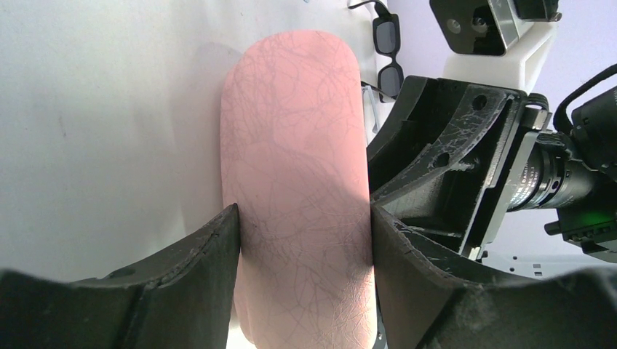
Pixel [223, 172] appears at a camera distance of 15 centimeters.
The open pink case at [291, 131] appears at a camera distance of 13 centimeters.
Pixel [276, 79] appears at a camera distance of 13 centimeters.
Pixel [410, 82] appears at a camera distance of 20 centimeters.
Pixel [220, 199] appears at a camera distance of 17 centimeters.
